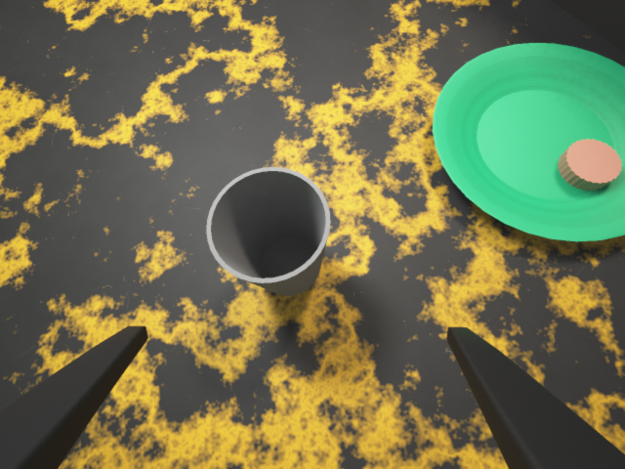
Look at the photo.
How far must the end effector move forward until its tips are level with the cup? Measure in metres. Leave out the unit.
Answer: 0.198
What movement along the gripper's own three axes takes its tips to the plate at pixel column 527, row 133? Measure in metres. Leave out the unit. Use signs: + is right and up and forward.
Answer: (+0.211, +0.039, +0.278)
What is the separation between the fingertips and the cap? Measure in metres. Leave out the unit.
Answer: 0.341
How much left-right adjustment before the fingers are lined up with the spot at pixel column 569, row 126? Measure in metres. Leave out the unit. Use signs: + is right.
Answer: +0.252
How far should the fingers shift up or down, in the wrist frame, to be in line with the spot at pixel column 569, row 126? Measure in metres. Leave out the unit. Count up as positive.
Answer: +0.045
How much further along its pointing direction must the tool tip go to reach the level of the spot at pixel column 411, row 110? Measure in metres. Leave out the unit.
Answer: 0.309
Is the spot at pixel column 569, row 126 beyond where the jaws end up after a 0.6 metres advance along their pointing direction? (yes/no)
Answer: no
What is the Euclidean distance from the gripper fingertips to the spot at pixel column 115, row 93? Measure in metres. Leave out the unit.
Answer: 0.428
